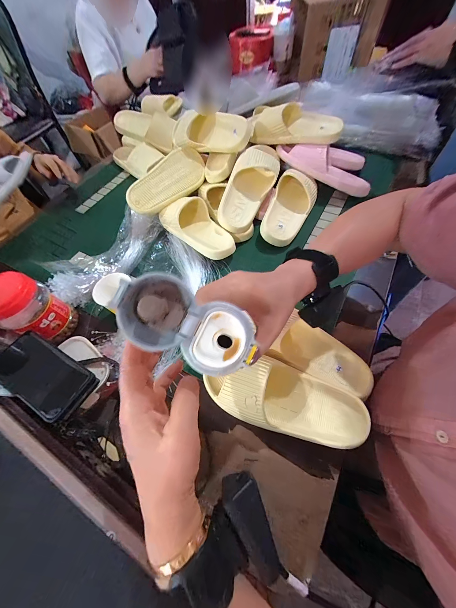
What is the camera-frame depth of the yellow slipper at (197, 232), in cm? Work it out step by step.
Edge pixels: (175, 201), (221, 259)
Actual size across the line of sight: about 17.8 cm
Size in pixels = sqrt((221 - 175)^2 + (259 - 201)^2) = 74 px
Focal length: about 230 px
Distance = focal length * actual size / size in pixels = 230 * 17.8 / 74 = 55.3 cm
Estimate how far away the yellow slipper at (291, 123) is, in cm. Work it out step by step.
Edge pixels: (251, 123), (343, 123)
Actual size across the line of sight: about 23.3 cm
Size in pixels = 343 - 251 = 92 px
Distance = focal length * actual size / size in pixels = 230 * 23.3 / 92 = 58.2 cm
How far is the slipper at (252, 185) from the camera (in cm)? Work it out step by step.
Edge pixels: (268, 152), (225, 229)
Actual size across the line of sight: about 21.5 cm
Size in pixels = sqrt((268 - 225)^2 + (229 - 152)^2) = 88 px
Distance = focal length * actual size / size in pixels = 230 * 21.5 / 88 = 56.2 cm
